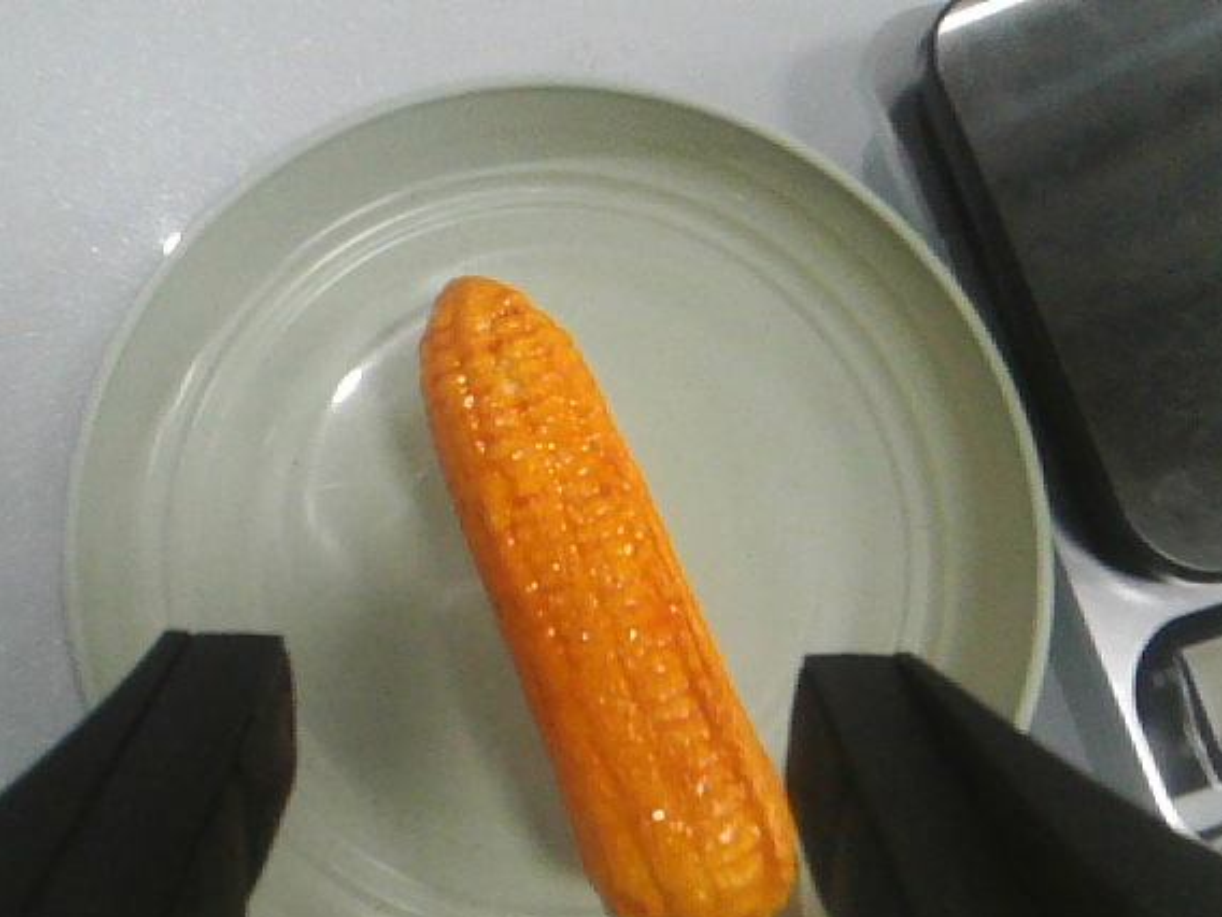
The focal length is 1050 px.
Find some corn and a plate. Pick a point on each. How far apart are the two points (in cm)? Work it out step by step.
Corn: at (674, 801), depth ≈ 18.5 cm
Plate: at (814, 399), depth ≈ 24.5 cm
Difference across the image ≈ 8.4 cm
Depth difference = 24.5 − 18.5 = 6.0 cm
Straight-line distance = √(difference across the image² + depth difference²) = √(8.4² + 6.0²) = 10.3 cm
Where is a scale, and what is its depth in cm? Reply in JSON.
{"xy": [1061, 140], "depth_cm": 23.5}
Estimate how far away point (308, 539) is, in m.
0.229
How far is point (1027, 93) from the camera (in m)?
0.237
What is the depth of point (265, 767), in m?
0.098
